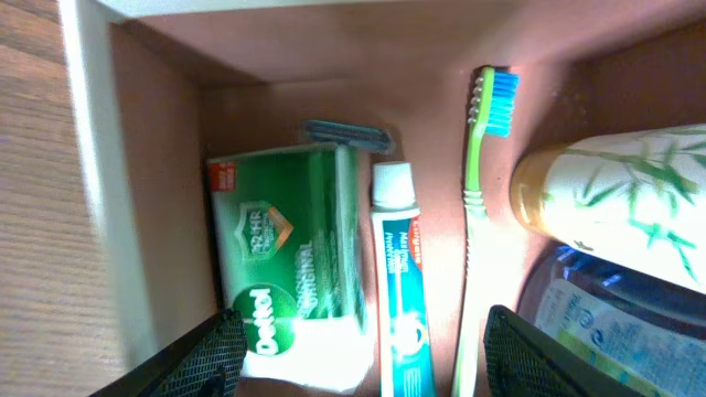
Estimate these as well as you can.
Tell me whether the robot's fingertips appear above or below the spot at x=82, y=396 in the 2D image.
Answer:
The robot's fingertips appear above the spot at x=82, y=396 in the 2D image.
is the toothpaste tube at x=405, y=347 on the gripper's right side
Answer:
Yes.
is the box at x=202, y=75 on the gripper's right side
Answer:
No.
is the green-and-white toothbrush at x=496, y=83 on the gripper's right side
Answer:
Yes.
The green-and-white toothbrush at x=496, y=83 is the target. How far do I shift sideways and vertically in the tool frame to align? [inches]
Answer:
Shift 2.7 in to the right and 1.9 in up.
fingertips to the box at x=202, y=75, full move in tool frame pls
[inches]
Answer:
The hand-frame displacement from the fingertips to the box at x=202, y=75 is 2.1 in to the left, 2.2 in up and 2.5 in forward.
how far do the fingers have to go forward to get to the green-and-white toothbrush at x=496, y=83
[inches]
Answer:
Estimated 4.2 in.
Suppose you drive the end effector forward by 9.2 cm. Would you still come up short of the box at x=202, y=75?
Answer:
No.
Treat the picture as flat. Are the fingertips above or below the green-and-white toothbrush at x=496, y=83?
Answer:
In the picture, the fingertips are below the green-and-white toothbrush at x=496, y=83.
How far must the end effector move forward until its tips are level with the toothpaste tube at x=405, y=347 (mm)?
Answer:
Close to 53 mm.
